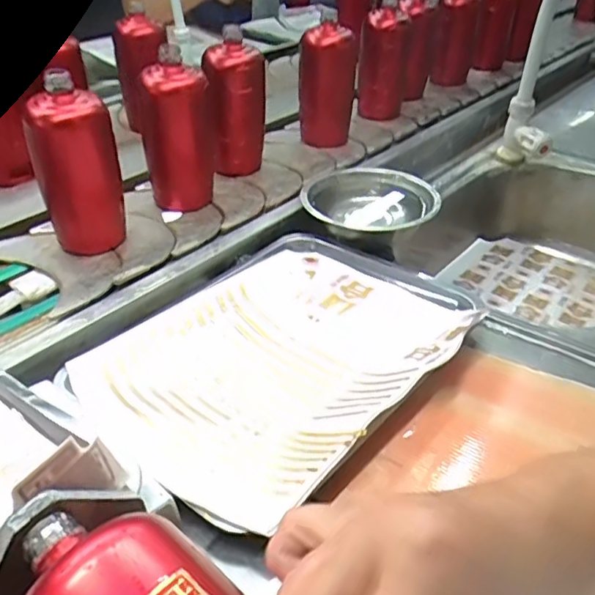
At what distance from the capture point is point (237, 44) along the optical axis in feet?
2.560

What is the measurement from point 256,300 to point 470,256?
0.468m

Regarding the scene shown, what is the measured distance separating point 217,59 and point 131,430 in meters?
0.539

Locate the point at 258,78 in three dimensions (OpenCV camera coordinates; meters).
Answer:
(-0.053, -0.294, 0.790)

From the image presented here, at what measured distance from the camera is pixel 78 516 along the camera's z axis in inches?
11.06

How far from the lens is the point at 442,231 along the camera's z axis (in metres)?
1.009

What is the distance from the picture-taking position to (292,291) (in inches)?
25.10

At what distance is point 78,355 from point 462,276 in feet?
1.936

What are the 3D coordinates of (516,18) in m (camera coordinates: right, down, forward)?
(0.481, -0.611, 1.291)

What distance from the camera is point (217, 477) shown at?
1.361ft

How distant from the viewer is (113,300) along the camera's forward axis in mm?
583

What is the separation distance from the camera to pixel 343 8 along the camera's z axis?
54.35 inches

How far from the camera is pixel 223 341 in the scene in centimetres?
56.0

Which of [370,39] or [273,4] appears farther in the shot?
[273,4]

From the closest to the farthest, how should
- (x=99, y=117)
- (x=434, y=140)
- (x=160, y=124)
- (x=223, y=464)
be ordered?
(x=223, y=464) → (x=99, y=117) → (x=160, y=124) → (x=434, y=140)

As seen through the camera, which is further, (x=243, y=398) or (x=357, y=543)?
(x=243, y=398)

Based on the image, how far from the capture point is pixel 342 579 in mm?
186

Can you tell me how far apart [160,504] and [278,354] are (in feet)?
0.673

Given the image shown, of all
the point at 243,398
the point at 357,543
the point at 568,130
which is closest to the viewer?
the point at 357,543

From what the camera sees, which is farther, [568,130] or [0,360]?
[568,130]

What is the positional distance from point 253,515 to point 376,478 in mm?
100

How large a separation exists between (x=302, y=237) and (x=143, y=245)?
18.7 cm

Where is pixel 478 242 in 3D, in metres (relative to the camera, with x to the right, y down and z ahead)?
(0.311, -0.095, 1.015)
